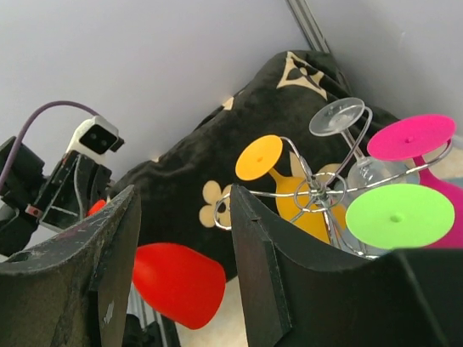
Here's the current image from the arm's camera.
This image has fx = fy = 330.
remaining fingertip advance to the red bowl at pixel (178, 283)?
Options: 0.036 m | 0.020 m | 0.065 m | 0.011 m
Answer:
0.036 m
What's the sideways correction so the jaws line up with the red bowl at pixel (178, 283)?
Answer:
0.014 m left
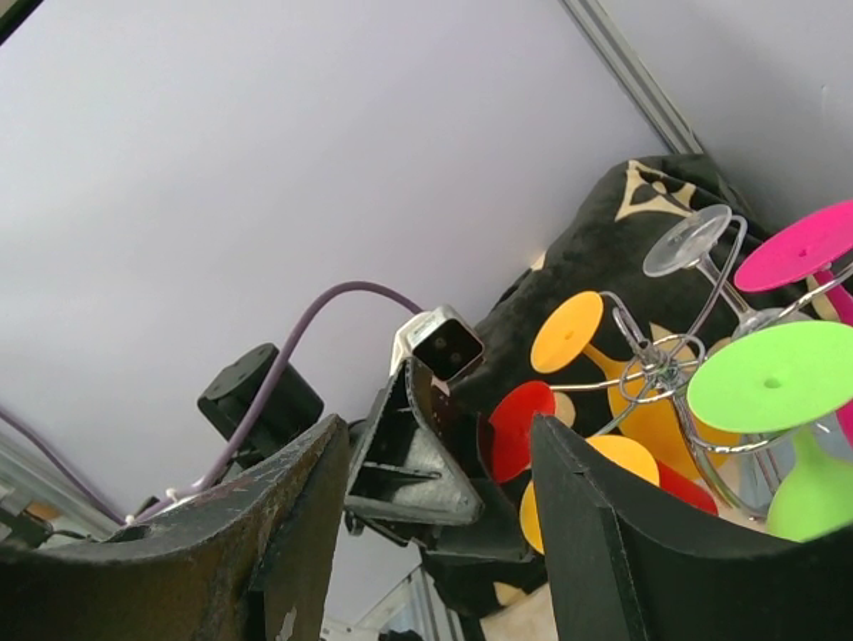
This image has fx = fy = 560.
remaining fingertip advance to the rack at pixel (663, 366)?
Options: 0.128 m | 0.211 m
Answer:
0.128 m
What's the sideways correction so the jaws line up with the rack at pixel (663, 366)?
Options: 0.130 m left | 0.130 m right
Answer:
0.130 m right
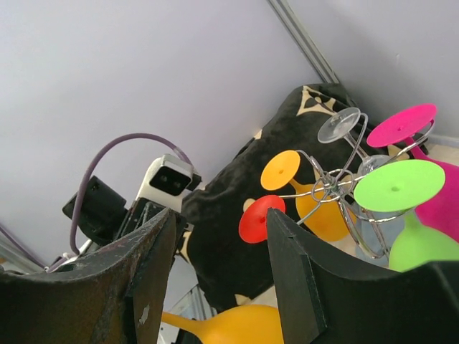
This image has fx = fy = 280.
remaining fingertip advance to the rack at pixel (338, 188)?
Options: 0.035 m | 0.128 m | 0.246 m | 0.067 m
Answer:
0.128 m
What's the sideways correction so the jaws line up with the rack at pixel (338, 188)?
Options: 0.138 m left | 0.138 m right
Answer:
0.138 m right
